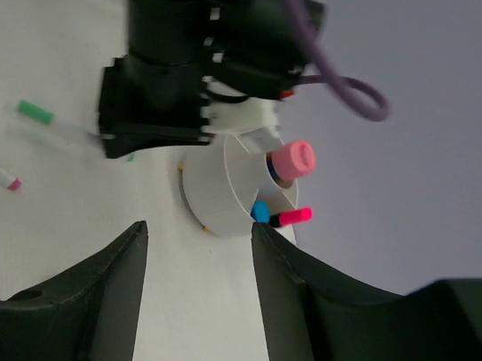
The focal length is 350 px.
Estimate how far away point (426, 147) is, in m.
0.482
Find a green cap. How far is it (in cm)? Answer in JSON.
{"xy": [26, 108], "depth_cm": 33.5}
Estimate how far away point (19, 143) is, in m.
0.327
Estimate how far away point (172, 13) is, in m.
0.190
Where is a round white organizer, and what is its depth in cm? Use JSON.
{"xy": [226, 178], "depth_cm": 38.3}
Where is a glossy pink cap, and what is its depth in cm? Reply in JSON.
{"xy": [294, 158], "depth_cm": 38.5}
